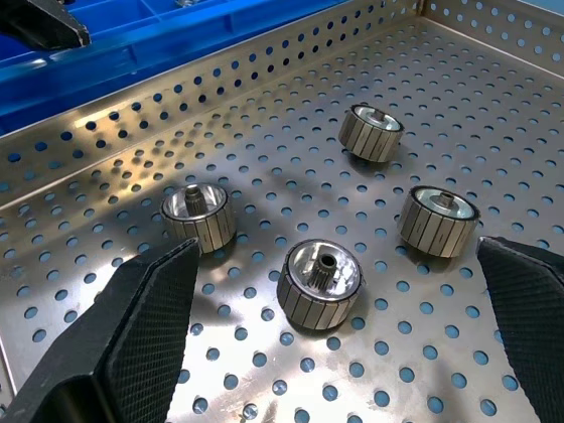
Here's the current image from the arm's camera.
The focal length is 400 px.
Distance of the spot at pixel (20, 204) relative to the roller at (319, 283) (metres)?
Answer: Approximately 0.192 m.
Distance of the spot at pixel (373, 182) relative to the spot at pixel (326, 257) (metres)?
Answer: Approximately 0.086 m.
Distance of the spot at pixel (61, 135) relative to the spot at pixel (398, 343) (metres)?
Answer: Approximately 0.225 m.
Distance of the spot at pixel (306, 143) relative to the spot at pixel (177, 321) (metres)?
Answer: Approximately 0.200 m.
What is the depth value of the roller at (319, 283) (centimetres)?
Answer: Approximately 17.4 cm.
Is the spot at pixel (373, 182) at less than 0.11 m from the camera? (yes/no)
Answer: No.
